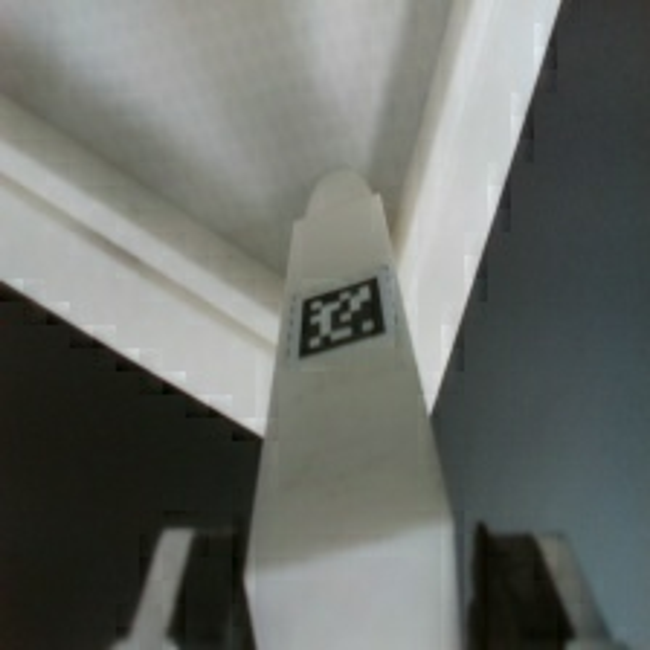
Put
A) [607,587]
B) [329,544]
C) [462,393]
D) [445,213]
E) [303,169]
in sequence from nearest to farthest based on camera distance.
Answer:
[329,544] → [445,213] → [303,169] → [462,393] → [607,587]

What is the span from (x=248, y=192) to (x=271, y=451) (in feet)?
0.38

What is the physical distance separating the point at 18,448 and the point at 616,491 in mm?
291

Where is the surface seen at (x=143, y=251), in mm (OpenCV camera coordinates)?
(-68, -14, 169)

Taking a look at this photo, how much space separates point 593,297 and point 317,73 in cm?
13.6

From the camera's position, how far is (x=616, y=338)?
0.21 m

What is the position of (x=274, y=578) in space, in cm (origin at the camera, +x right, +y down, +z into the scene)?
(-0.9, 2.3, 7.2)

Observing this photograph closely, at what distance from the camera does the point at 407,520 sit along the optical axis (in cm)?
7.1

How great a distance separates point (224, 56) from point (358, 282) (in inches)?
3.60

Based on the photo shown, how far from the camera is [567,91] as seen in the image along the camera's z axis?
188 millimetres

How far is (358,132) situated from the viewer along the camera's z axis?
18.7 centimetres

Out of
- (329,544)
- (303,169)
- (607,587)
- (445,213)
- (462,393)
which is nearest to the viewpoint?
(329,544)

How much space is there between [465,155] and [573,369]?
9.5cm

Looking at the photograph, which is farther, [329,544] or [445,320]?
[445,320]

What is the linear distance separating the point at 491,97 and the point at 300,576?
0.409 ft

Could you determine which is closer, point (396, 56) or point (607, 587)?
point (396, 56)

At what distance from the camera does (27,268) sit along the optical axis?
0.17 metres

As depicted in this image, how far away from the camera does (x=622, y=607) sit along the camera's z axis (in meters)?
0.25

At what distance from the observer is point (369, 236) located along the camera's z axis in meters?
0.14

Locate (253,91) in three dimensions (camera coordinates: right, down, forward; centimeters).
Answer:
(-3.0, -5.1, 18.3)

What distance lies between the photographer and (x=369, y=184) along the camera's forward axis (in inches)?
7.54

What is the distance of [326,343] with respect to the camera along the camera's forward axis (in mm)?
107

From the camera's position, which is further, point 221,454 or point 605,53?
point 221,454
